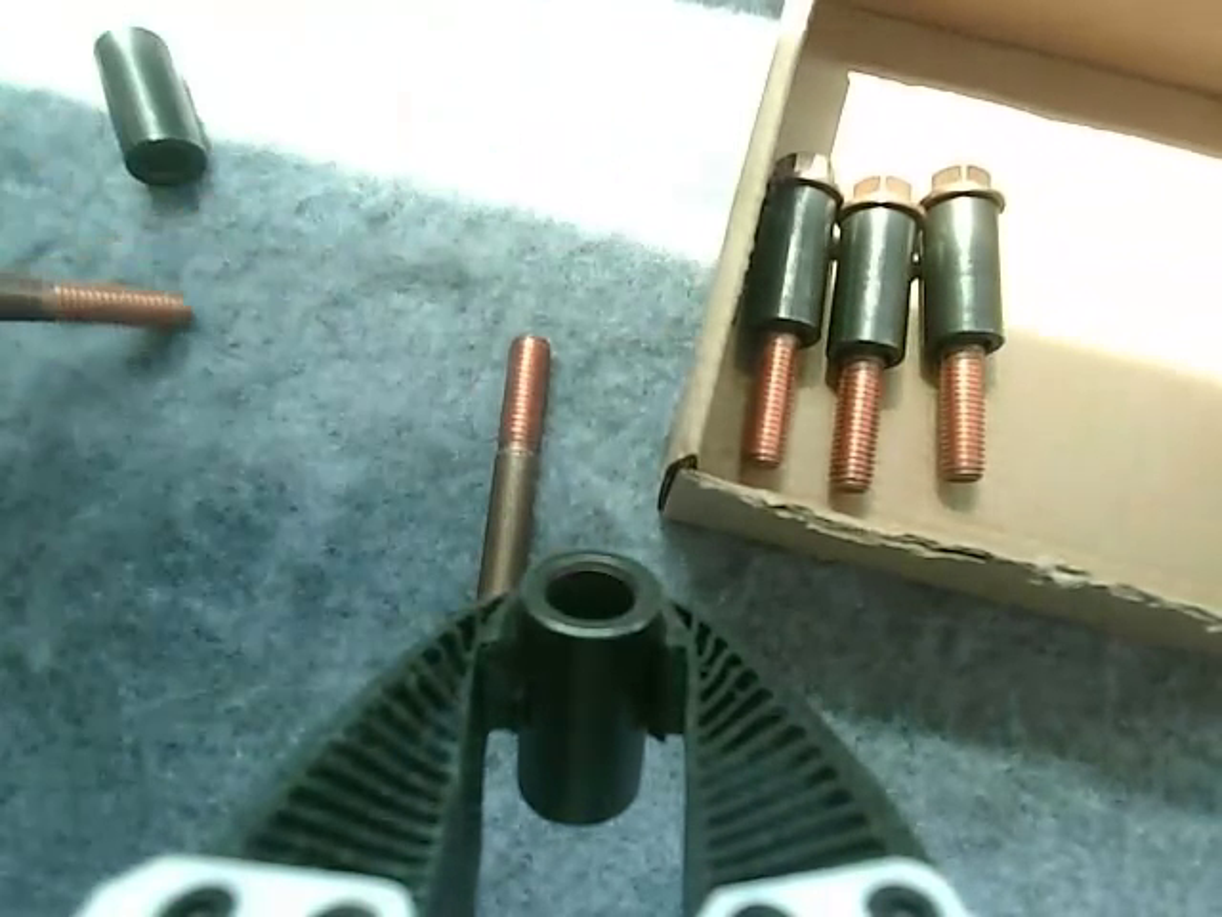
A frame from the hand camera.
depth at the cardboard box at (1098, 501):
0.20 m
